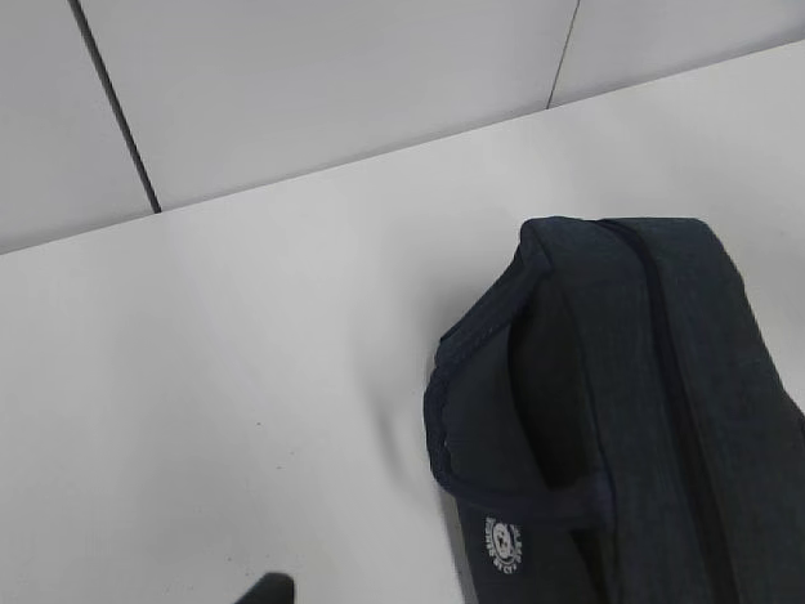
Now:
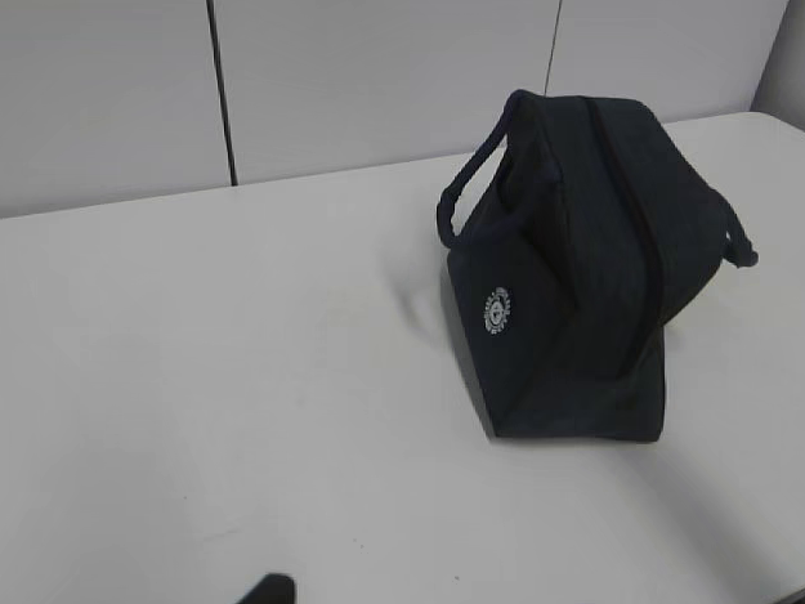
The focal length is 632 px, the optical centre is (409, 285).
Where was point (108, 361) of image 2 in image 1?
[77, 597]
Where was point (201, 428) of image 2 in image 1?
out of view
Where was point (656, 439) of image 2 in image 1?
out of view
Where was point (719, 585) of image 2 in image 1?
out of view
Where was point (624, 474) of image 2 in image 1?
out of view
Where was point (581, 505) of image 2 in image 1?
out of view
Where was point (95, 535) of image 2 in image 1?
out of view
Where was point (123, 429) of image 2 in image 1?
out of view
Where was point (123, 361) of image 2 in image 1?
[93, 596]
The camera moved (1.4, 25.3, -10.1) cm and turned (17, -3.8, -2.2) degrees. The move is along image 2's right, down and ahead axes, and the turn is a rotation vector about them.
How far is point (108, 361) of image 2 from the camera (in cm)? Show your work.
Same point in image 1: (77, 597)
Lens distortion: small
Without the rotation = (77, 597) rotated by (-17, 3.8, 2.2) degrees = (46, 844)
Shift in y = 844 - 361 = 483 px
Pixels from centre = 844 - 285 = 559 px
Depth = (focal length · move down - pixels from centre · move ahead) / shift = (632 · 25.3 - 559 · (-10.1)) / 483 = (15989.6 - (-5645.9)) / 483 = 21635.5 / 483 = 44.8 cm
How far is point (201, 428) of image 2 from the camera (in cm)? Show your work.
Same point in image 1: out of view, so can't triangulate
Depth ≈ 40.7 cm
